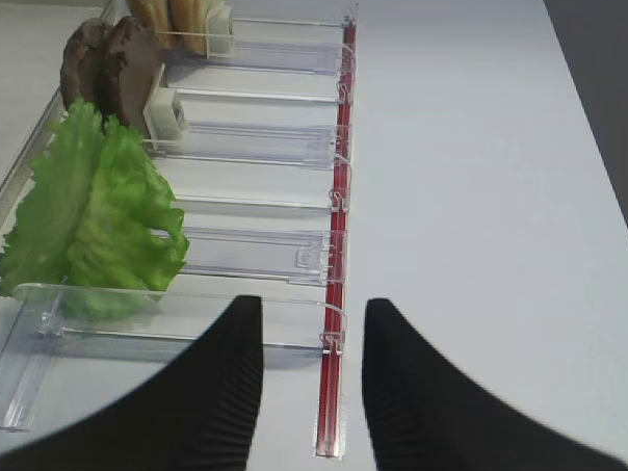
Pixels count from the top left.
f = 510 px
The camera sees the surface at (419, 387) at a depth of 3.1 inches.
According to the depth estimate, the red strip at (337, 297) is 10.1 inches from the camera.
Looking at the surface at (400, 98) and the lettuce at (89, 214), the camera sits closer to the lettuce at (89, 214).
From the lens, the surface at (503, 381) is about 9.0 inches away.
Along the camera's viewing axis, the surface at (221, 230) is 11.2 inches out.
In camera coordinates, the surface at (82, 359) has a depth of 9.4 inches.
